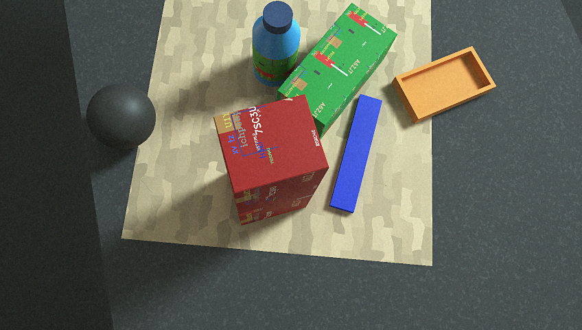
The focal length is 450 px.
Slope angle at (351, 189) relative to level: 0 deg
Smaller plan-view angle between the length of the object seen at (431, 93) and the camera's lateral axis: 24 deg
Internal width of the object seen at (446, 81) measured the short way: 4.9 cm
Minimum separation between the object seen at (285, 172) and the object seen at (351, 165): 2.7 cm
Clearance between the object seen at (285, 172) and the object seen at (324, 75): 3.3 cm
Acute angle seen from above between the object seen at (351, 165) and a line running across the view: 74 deg
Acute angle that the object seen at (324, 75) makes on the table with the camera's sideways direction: 53 deg
